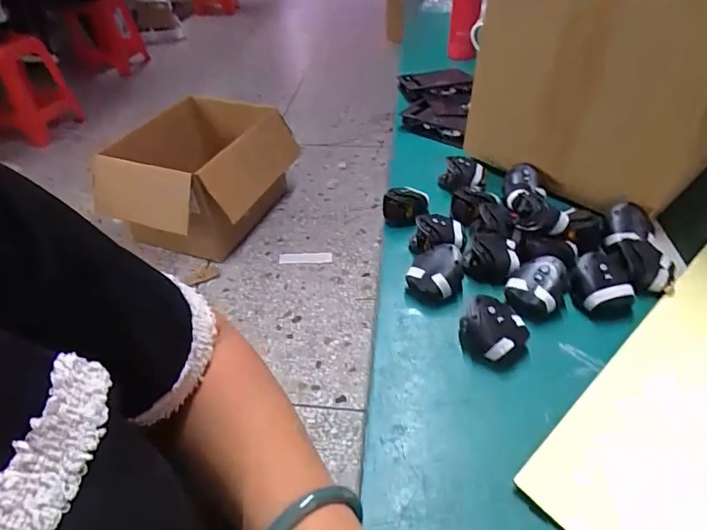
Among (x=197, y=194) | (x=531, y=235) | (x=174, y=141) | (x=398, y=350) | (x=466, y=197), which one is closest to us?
(x=398, y=350)

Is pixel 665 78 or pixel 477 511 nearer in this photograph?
pixel 477 511

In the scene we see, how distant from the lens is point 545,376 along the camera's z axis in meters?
0.409

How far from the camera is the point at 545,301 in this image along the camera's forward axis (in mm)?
446

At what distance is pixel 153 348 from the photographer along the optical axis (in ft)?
0.841

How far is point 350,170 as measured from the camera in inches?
82.54

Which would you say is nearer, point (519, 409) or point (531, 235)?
point (519, 409)

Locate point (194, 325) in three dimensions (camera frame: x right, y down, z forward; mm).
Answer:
(-106, 40, 304)

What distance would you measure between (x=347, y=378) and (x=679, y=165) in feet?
3.122

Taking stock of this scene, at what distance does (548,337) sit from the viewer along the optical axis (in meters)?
0.444

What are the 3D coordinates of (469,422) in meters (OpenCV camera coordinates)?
(0.097, 0.131, 0.380)

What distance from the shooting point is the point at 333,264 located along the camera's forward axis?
1.664 meters

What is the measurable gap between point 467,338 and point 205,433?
248 mm

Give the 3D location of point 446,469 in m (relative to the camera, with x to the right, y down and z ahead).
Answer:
(0.072, 0.158, 0.352)

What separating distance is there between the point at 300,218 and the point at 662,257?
1.521 meters

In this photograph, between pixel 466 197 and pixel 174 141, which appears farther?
pixel 174 141

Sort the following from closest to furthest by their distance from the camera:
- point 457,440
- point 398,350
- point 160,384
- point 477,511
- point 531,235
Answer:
point 160,384 < point 477,511 < point 457,440 < point 398,350 < point 531,235

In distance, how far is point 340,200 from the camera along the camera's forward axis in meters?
1.950

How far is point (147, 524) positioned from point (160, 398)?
68 mm

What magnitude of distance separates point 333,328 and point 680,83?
1.126 metres

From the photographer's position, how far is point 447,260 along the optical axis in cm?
47.3

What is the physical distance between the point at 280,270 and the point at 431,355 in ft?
4.129

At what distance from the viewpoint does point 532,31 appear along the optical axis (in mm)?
527
